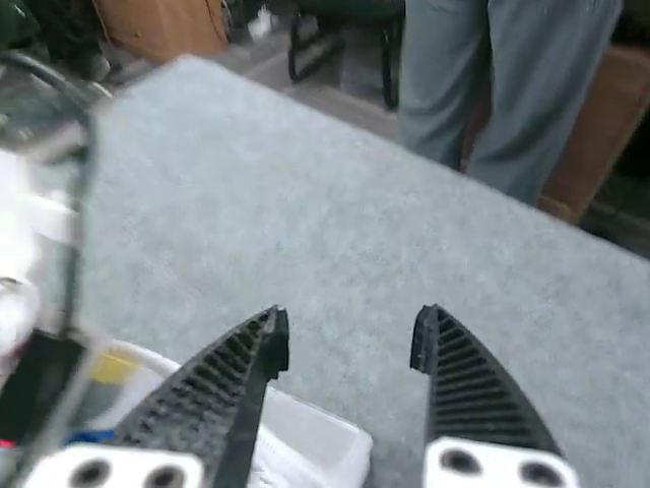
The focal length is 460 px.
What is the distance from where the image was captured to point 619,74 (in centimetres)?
83.0

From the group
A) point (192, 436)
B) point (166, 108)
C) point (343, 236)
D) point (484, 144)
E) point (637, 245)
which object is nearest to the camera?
point (192, 436)

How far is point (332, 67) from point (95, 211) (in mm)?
1408

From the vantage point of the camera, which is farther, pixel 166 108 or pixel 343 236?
pixel 166 108

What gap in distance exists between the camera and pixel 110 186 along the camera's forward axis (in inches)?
18.94

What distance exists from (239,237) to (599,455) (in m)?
0.335

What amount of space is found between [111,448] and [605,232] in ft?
4.268

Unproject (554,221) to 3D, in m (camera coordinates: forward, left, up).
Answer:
(0.452, -0.229, 0.017)

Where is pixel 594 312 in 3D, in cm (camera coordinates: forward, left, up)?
(39.0, -23.3, -6.2)

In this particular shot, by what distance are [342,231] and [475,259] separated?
0.126 metres

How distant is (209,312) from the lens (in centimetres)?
39.1

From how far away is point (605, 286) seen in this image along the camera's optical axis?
1.332 ft

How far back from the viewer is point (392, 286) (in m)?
0.406

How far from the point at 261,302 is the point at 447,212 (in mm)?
204

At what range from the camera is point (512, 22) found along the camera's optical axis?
2.017 ft

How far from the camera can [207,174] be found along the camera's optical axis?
1.611ft

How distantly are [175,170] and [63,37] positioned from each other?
1.638 meters

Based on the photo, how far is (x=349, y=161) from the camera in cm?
50.3

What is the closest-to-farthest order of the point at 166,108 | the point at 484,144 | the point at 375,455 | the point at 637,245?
1. the point at 375,455
2. the point at 166,108
3. the point at 484,144
4. the point at 637,245

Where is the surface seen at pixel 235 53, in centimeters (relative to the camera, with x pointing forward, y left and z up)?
(177.5, 32.5, 71.3)

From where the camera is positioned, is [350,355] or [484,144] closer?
[350,355]

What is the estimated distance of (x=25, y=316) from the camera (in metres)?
0.189

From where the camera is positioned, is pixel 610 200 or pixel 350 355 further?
pixel 610 200
